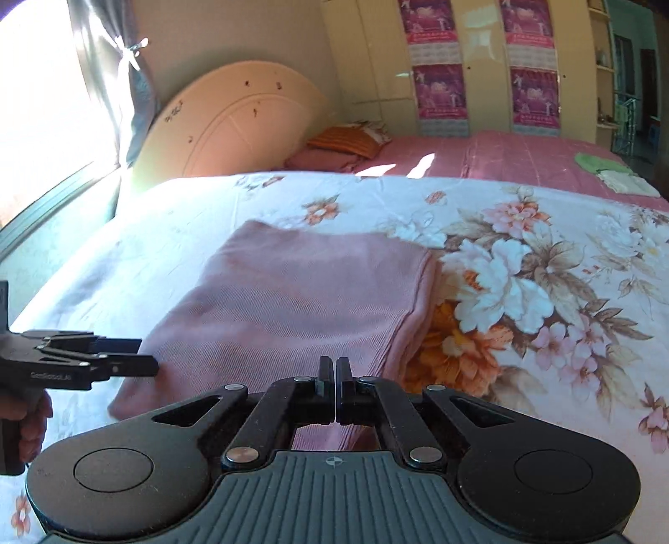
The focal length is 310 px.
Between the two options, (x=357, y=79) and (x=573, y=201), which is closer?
(x=573, y=201)

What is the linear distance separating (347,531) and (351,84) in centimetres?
263.1

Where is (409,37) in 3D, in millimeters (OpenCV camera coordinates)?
(531, -1833, 1671)

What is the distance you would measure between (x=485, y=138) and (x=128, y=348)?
6.017ft

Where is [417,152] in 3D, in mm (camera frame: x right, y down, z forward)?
(434, -742, 1531)

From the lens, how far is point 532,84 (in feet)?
5.056

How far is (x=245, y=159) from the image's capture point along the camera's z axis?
1.312 metres

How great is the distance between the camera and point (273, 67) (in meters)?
1.340

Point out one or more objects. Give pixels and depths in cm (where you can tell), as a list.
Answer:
- garment [293,293]: 25.2 cm
- green cloth [594,161]
- pink blanket [523,155]: 116.5 cm

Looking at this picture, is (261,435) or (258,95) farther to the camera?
(258,95)

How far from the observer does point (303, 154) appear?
1587mm

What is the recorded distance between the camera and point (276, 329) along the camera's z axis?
0.713ft

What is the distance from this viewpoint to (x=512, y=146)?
1287mm

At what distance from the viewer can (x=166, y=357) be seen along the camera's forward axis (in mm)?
217

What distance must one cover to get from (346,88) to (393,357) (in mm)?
2542

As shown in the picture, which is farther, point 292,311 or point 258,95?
point 258,95

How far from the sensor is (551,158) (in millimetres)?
1104

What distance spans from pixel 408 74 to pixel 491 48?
68.0cm
